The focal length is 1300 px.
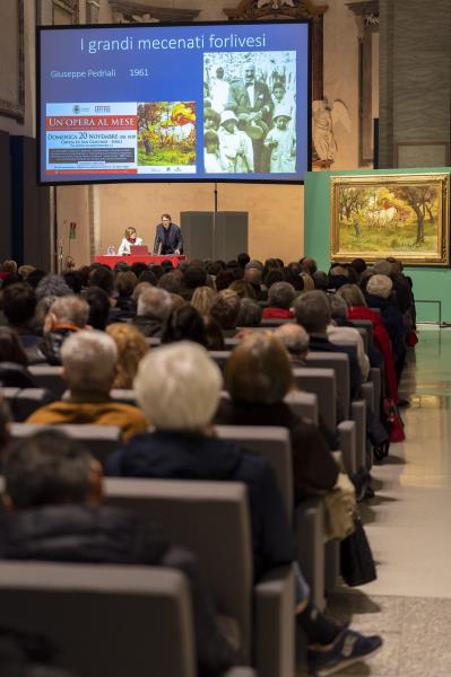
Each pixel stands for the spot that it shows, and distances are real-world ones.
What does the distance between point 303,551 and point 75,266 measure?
64.4 ft

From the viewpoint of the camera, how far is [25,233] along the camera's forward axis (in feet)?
64.4

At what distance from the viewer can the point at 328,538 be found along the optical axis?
13.9ft

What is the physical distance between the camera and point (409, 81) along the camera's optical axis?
19.2m

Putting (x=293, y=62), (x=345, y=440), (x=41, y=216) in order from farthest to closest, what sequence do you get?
(x=41, y=216)
(x=293, y=62)
(x=345, y=440)

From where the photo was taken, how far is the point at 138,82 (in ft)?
57.2

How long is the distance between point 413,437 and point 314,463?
194 inches

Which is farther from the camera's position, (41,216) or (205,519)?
(41,216)

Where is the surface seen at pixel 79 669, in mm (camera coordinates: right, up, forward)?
(-219, -498, 1947)

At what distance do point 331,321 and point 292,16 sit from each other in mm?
19633

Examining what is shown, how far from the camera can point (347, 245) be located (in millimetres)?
17734

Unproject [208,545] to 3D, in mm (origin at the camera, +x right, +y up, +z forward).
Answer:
(-34, -421, 2631)

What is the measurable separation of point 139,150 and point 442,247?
4.28 meters

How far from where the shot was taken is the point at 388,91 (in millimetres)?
19375

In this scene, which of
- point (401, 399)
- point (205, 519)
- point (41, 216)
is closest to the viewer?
point (205, 519)

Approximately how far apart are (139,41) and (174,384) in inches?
596

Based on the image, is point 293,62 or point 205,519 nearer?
point 205,519

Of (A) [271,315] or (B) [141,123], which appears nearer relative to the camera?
(A) [271,315]

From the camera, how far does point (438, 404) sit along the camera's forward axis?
33.9 feet

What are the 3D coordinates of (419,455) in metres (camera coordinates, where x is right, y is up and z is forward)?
(1.21, -0.73, 8.05)

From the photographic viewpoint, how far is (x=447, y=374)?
40.7 ft

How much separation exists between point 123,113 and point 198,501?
15.4 m

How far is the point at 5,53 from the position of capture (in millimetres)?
19297
